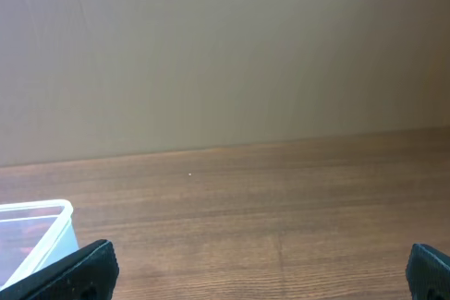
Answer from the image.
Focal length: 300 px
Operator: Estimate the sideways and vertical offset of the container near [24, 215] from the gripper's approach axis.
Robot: 9.3 inches to the left / 4.4 inches down.
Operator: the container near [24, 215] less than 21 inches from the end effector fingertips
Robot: Yep.
